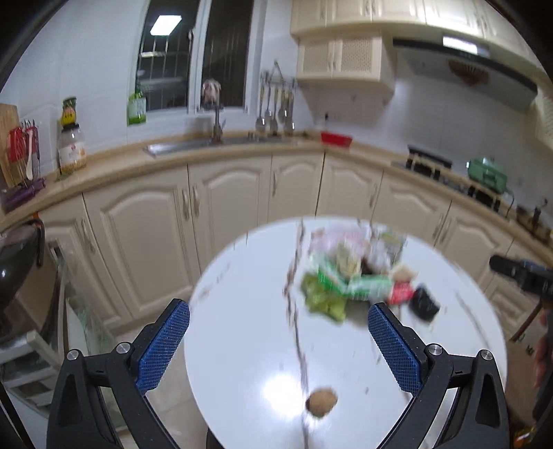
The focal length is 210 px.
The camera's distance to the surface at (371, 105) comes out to 4.7 feet.
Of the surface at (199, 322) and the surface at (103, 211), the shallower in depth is the surface at (199, 322).
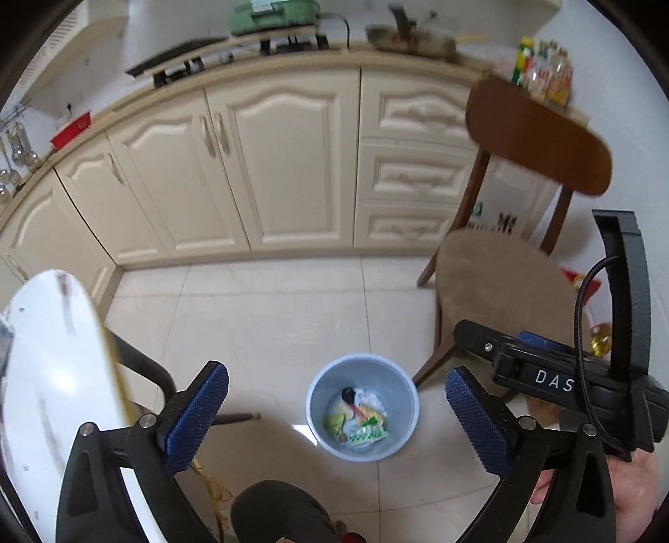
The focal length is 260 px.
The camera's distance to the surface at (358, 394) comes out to 2.5 feet.
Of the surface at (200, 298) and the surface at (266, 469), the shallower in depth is the surface at (266, 469).
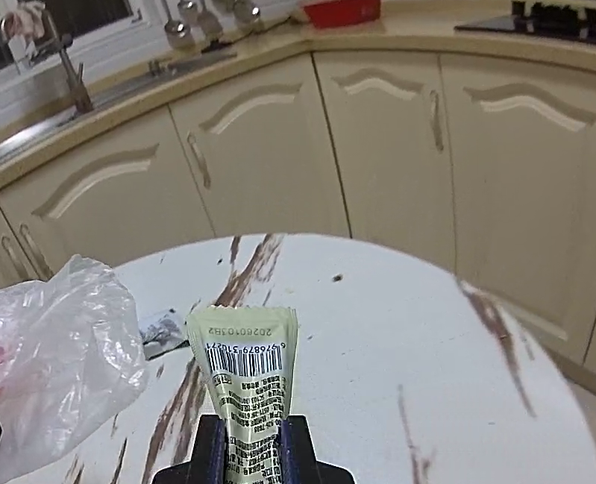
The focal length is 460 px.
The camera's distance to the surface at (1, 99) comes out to 3.9 feet.
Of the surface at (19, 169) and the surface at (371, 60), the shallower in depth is the surface at (19, 169).
